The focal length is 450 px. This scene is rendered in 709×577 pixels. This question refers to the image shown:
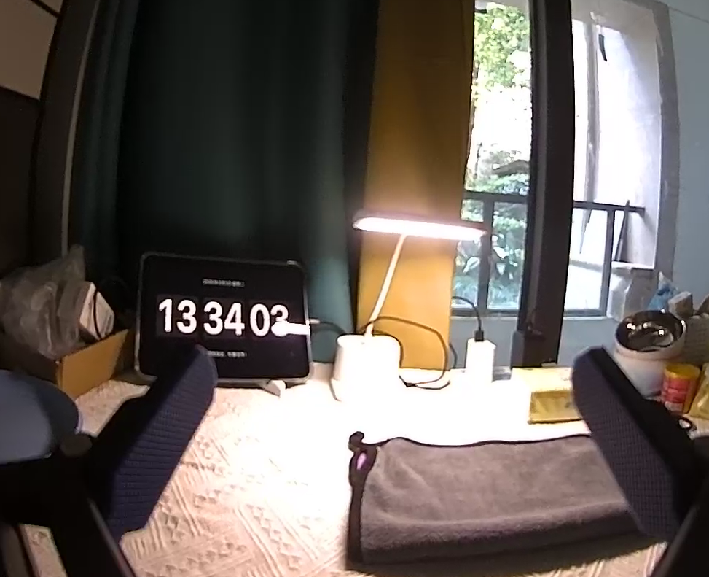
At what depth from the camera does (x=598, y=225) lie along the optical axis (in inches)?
92.94

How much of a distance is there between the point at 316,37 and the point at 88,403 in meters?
0.576

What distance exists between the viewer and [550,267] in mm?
774

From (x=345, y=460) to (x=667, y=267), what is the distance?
2.421 metres

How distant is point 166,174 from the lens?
63.5 centimetres

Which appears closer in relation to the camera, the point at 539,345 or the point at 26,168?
the point at 26,168

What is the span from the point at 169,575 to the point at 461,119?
619mm

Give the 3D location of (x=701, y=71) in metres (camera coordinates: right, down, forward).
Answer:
(1.991, -1.176, 1.754)

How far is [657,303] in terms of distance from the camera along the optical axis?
2.146 feet

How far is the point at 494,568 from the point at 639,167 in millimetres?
2657

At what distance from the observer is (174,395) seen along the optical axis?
0.093 metres

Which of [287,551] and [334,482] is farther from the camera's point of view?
[334,482]

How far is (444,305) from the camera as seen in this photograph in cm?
65.2

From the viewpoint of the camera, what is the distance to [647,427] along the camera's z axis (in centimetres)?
7.4

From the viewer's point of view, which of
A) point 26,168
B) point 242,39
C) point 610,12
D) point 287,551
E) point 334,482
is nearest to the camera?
point 287,551

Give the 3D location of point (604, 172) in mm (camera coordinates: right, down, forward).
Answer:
(1630, -720, 2513)

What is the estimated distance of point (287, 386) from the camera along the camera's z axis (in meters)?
0.629

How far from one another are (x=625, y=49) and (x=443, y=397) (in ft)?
8.574

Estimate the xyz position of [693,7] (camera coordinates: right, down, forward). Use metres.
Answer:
(2.035, -1.617, 1.689)

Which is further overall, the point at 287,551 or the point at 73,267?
the point at 73,267

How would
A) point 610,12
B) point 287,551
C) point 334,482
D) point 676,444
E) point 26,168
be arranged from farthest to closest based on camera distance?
point 610,12 > point 26,168 > point 334,482 > point 287,551 > point 676,444

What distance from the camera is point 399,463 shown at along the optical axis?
1.388 ft

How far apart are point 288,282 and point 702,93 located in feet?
8.447
